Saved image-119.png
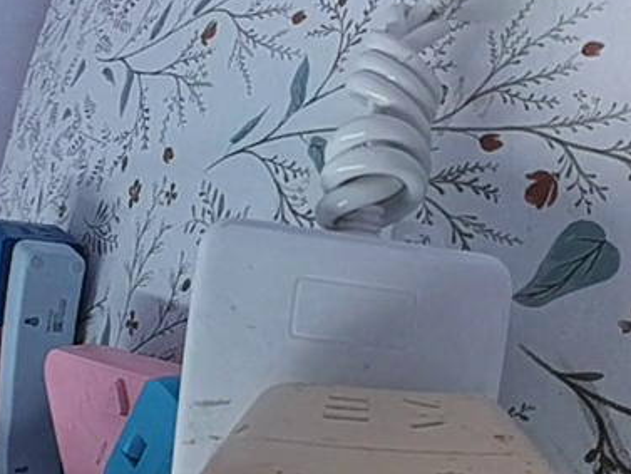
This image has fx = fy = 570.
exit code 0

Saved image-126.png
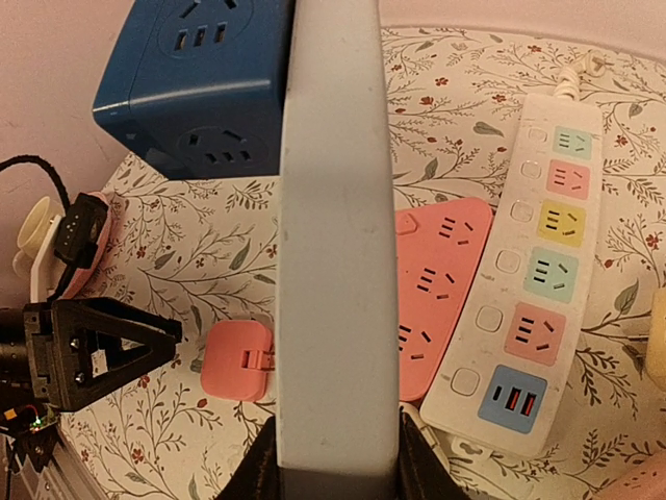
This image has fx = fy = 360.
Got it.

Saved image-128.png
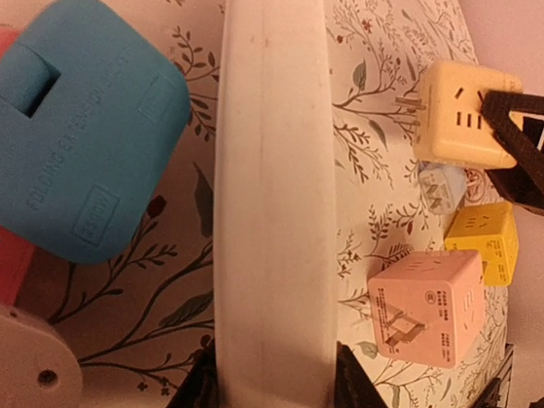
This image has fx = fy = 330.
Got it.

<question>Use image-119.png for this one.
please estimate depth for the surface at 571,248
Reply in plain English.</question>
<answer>Roughly 0.148 m from the viewpoint.</answer>
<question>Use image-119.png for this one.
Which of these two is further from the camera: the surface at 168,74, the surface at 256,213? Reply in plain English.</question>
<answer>The surface at 168,74 is farther.</answer>
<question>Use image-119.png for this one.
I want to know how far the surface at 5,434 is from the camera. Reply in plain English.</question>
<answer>About 0.322 m from the camera.</answer>
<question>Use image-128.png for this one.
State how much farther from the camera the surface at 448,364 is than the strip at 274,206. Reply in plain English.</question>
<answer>That's about 0.087 m.</answer>
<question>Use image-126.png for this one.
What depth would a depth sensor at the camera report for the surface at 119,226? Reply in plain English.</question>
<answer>0.442 m, roughly.</answer>
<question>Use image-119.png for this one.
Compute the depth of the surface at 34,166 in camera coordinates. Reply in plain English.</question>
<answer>Depth: 0.510 m.</answer>
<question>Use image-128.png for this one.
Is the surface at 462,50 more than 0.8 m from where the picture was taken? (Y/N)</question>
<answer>N</answer>
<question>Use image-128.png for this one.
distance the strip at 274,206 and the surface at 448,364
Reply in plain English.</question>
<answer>They're about 0.165 m apart.</answer>
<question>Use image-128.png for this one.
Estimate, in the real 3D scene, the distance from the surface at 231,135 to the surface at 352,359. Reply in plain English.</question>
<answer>roughly 0.067 m</answer>
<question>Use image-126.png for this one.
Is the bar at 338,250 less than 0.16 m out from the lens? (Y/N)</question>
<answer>Y</answer>
